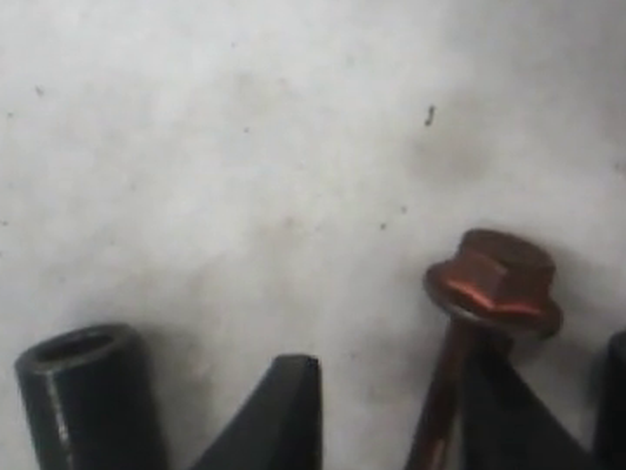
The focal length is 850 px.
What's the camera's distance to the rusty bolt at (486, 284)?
115 mm
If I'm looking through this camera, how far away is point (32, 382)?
128 mm
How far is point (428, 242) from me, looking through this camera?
129 mm
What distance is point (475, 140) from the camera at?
124 mm
